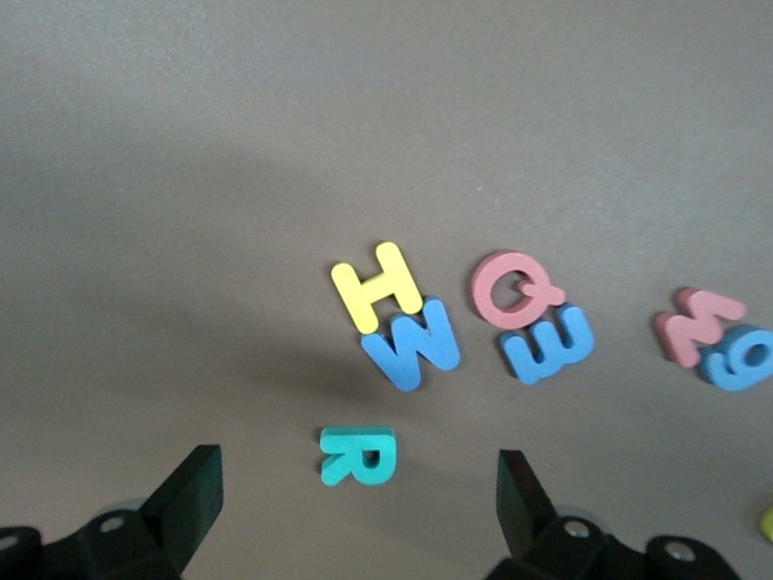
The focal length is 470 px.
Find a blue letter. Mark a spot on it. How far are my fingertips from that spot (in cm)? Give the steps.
Where the fingertips would meet: pixel (360, 472), depth ~ 16.4 cm
Blue letter: pixel (557, 353), depth ~ 20.2 cm
Forward = object depth - fingertip depth = 20.2 - 16.4 = 3.8 cm
Right of the fingertips ~ 8.3 cm
Down from the fingertips ~ -3.7 cm
Total distance = sqrt(forward**2 + right**2 + down**2) = sqrt(3.8**2 + 8.3**2 + (-3.7)**2) = 9.8 cm
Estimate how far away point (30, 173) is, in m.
0.185
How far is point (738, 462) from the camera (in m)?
0.224
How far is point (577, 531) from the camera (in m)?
0.103
